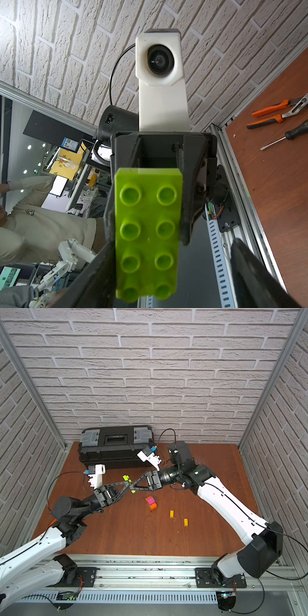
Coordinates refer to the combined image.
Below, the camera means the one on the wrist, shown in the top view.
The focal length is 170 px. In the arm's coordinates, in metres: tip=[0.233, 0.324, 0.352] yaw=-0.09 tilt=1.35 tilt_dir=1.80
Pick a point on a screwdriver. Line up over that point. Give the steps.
Screwdriver: pixel (295, 132)
Spot straight below the gripper: (177, 249)
Offset right in the picture: about 0.022 m
Offset up in the picture: about 0.282 m
Picture right, in the arm's axes = (cos(yaw), sin(yaw)) = (cos(-0.09), sin(-0.09)) = (0.996, -0.090)
Picture up, in the arm's axes = (-sin(yaw), cos(yaw)) = (0.090, 0.996)
Move = offset right * picture right + offset up * picture up = 0.022 * (0.996, -0.090) + 0.282 * (0.090, 0.996) = (0.047, 0.279) m
New position = tip + move = (0.233, 0.324) + (0.047, 0.279) = (0.280, 0.603) m
Distance to move = sqrt(0.047^2 + 0.279^2) = 0.283 m
Lined up before moving (within 0.02 m)? 0.283 >= 0.02, so no
